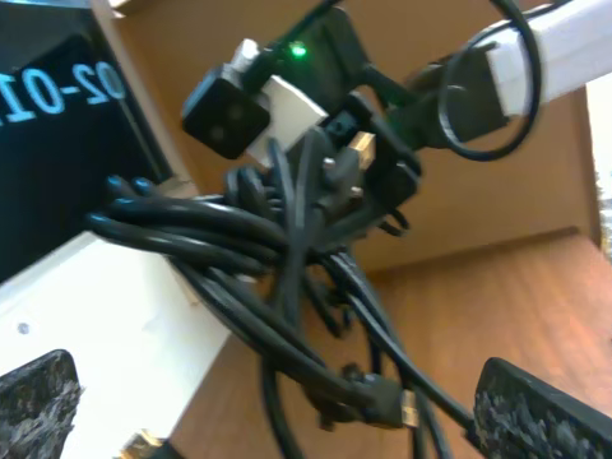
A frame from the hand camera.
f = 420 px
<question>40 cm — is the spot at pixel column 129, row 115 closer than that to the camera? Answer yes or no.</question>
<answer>No</answer>
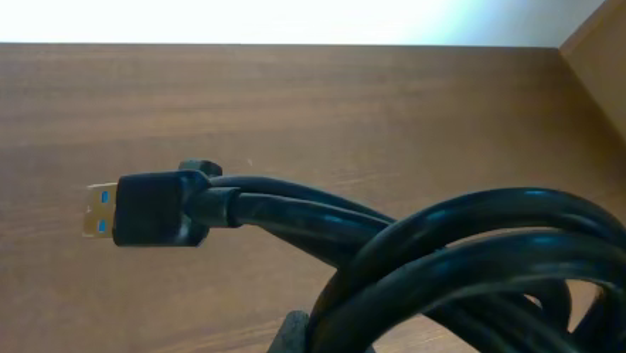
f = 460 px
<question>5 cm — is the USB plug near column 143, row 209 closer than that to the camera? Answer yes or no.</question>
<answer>No</answer>
